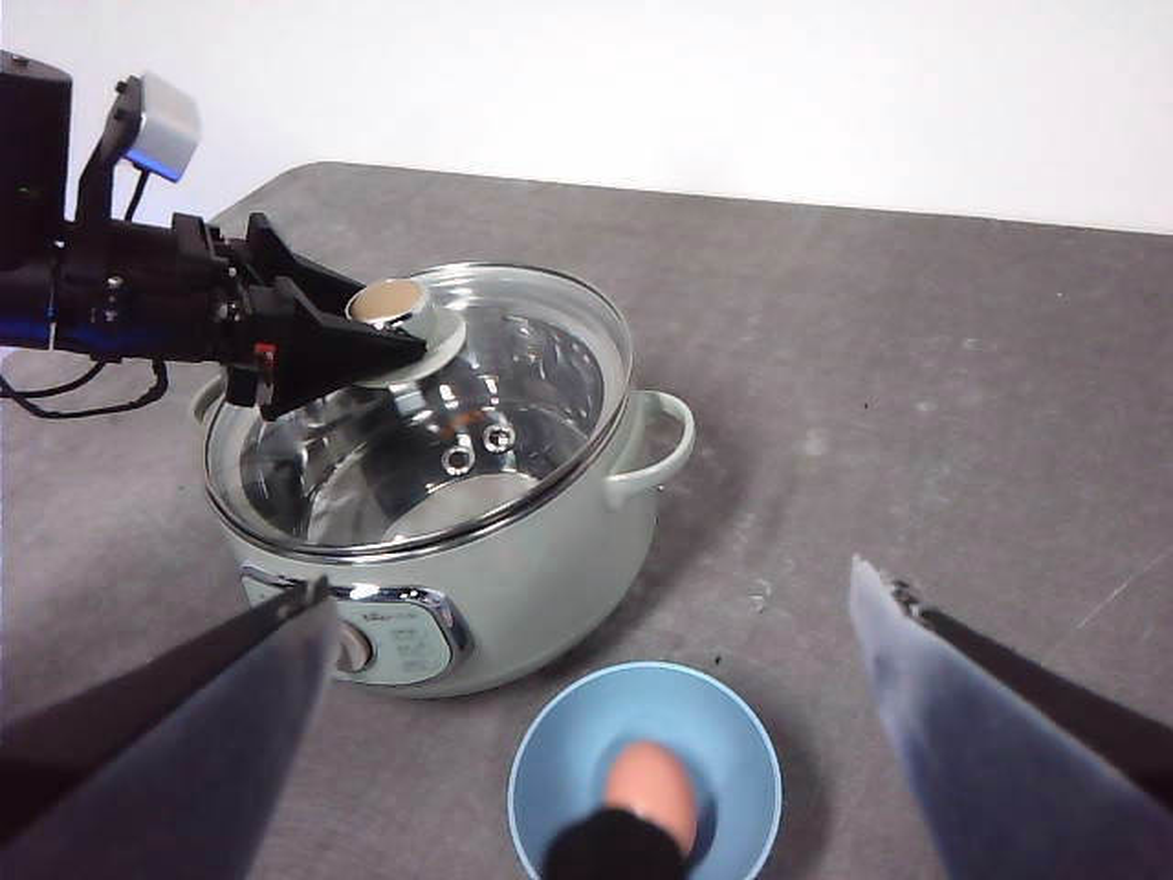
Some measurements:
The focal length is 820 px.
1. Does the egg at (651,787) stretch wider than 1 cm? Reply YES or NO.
YES
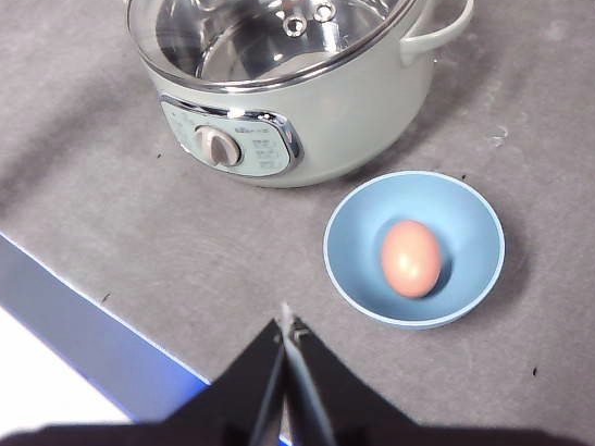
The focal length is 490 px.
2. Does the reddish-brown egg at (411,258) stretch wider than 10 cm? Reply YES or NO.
NO
